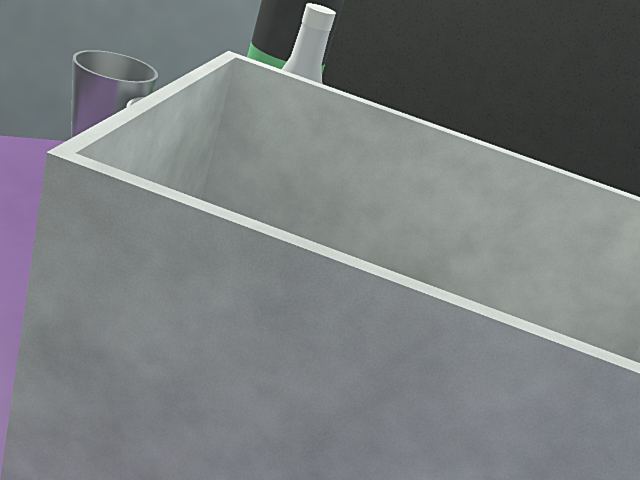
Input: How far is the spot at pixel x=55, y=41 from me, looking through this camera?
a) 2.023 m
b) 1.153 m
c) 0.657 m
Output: b
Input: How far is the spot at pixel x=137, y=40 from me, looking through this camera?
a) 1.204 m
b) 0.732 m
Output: a
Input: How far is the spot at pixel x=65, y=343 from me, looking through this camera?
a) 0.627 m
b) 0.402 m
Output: b
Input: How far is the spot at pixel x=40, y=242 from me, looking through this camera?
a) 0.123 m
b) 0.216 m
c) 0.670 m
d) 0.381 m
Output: d
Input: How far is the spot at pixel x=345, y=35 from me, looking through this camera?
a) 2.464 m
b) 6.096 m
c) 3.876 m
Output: c
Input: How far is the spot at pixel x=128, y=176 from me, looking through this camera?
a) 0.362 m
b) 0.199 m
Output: a
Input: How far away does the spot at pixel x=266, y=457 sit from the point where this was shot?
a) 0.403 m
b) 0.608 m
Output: a
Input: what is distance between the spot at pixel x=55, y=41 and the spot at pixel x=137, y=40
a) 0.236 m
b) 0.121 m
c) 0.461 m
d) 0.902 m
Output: b
